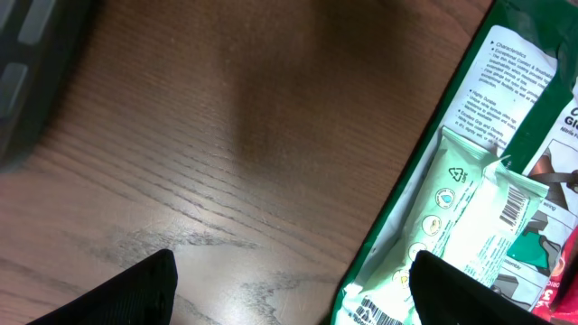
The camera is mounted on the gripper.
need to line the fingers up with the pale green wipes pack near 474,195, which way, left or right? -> Right
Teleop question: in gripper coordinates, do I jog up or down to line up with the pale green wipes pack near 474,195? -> Down
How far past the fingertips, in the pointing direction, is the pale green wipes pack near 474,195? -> 0.085 meters
